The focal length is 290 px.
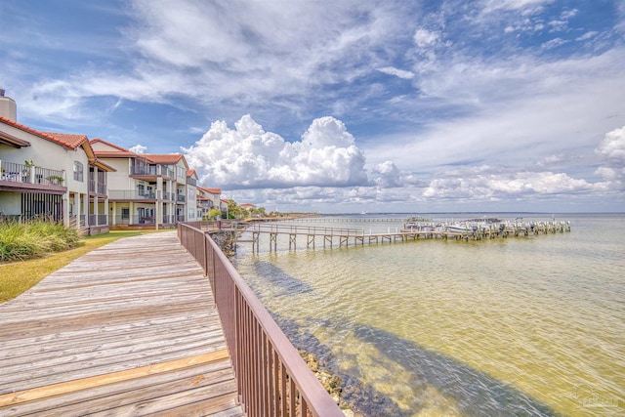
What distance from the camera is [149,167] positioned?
3481 cm

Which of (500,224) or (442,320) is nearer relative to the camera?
(442,320)

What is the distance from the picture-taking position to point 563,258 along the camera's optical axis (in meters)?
25.3

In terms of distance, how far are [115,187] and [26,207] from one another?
16.0 metres

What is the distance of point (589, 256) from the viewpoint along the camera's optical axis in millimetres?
26250

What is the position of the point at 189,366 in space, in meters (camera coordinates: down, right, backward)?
(2.01, -1.55, -3.62)

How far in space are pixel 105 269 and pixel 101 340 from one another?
5668mm

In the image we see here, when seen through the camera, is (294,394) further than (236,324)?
No

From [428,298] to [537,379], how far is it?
601 cm

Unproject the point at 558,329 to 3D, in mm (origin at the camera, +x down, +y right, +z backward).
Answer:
(4275, 8670, -10070)

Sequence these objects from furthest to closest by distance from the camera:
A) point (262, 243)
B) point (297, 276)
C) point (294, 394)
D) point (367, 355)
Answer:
point (262, 243) > point (297, 276) > point (367, 355) > point (294, 394)

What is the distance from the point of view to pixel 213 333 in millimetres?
4504

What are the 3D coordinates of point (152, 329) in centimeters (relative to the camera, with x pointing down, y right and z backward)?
(196, -259, -463)

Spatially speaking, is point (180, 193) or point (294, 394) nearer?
point (294, 394)

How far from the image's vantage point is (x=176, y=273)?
8.18 metres

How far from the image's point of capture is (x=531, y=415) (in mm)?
6164

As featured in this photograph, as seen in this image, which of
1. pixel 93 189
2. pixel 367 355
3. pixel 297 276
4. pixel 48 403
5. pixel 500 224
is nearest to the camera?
pixel 48 403

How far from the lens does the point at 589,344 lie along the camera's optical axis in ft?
29.6

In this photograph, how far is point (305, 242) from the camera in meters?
41.2

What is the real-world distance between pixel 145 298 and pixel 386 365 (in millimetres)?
6308

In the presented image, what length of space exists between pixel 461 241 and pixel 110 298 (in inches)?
1734

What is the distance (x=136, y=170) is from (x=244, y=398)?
1434 inches

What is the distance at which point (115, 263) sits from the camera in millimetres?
9812
